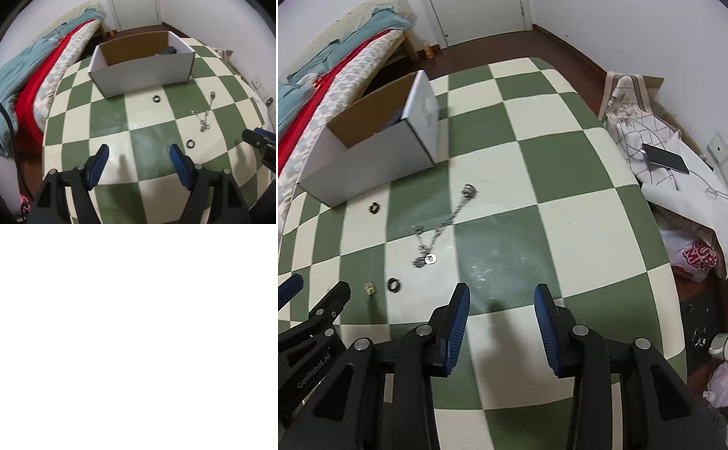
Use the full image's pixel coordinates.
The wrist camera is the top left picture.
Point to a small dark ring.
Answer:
(191, 143)

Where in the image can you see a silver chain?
(203, 128)

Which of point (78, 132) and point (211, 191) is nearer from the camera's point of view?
point (211, 191)

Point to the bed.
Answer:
[34,69]

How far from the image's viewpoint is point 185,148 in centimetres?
14.3

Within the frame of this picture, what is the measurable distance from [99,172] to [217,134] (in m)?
0.179

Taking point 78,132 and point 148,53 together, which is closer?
point 78,132

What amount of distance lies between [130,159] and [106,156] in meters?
0.056

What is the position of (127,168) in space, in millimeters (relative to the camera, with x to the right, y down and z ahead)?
(-17, 76, 143)

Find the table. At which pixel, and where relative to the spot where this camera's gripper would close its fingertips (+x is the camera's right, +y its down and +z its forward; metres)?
(110, 110), offset (-0.053, -0.047, 0.063)

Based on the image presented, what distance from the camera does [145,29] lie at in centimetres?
146.1

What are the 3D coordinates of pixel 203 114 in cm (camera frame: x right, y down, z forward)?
(11.3, -0.5, 16.1)

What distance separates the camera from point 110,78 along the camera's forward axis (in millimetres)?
164

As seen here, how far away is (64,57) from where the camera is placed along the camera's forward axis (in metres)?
0.399

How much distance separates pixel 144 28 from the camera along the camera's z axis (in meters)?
1.529

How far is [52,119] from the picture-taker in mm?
213

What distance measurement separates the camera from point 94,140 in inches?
6.72

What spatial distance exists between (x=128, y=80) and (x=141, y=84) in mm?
25

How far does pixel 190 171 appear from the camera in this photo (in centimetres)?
6.7

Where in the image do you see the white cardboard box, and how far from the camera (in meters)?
(143, 76), 0.173 meters

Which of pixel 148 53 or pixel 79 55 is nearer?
pixel 148 53

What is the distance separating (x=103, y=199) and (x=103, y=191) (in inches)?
0.60
